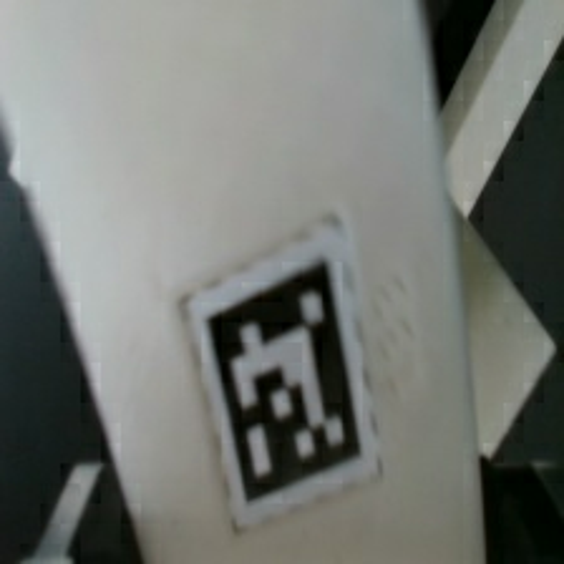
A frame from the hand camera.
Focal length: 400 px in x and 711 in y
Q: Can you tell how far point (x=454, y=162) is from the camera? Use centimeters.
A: About 19.3 centimeters
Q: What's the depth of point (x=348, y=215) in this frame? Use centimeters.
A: About 6.2 centimeters
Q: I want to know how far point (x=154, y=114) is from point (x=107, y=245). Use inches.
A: About 0.6 inches
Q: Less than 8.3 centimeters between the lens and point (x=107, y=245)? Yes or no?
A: Yes
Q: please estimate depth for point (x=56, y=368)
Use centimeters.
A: About 25.8 centimeters
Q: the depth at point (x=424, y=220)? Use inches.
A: About 2.4 inches
